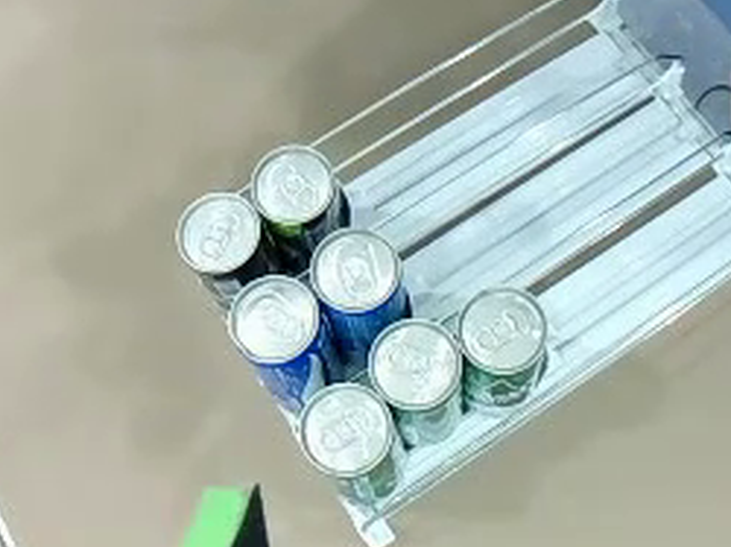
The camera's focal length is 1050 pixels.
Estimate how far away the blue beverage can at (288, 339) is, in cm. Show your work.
Real size ≈ 4.6 cm
Endpoints: (253, 363), (321, 318)
Size in the image = √((321 - 253)² + (363 - 318)²) = 82 px
Distance = focal length · real size / size in the image = 1050 · 4.6 / 82 = 58.9 cm
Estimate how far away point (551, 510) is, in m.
0.683
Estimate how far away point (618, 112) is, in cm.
78.8
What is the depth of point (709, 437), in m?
0.706
